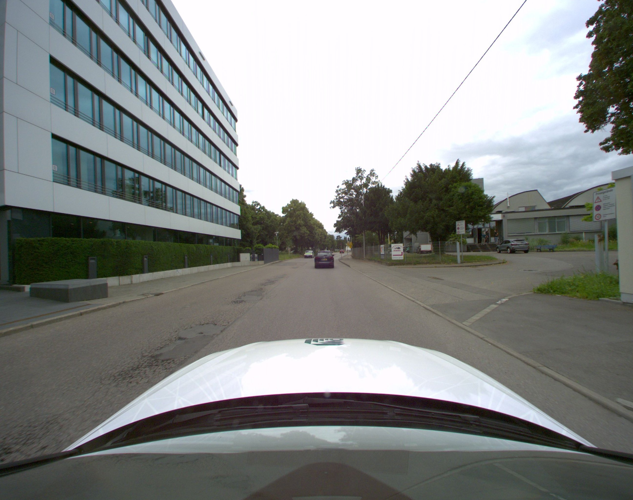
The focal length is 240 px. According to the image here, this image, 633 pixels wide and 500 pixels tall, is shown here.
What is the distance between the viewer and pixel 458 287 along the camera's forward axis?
8536mm

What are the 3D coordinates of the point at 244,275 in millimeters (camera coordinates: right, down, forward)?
(-5355, 1862, 16670)

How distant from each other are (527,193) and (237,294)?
50657 millimetres

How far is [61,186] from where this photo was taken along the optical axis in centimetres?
1101

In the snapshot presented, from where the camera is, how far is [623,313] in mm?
4447

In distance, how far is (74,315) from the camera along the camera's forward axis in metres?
6.07

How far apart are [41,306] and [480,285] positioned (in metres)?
14.1

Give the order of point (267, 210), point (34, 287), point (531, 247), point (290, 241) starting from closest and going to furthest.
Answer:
1. point (34, 287)
2. point (531, 247)
3. point (290, 241)
4. point (267, 210)

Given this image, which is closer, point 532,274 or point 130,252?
point 532,274

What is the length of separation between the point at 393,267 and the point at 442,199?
7.45 meters

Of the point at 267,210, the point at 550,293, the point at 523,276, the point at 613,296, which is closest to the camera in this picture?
the point at 613,296

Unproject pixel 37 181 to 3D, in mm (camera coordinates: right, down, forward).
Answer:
(-12097, -2831, 10126)

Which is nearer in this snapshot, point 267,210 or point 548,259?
point 548,259

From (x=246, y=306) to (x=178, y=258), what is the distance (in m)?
12.4

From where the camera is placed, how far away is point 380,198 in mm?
29401

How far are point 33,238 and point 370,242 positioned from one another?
31270 mm

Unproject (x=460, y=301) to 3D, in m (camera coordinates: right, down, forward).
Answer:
(3.75, 1.41, 6.37)

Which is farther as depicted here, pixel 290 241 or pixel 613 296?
pixel 290 241

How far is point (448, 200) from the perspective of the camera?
18.9m

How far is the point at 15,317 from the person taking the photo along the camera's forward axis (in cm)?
571

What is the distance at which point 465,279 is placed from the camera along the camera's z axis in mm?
10430

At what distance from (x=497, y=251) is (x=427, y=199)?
21.9 meters

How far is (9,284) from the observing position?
9593 millimetres
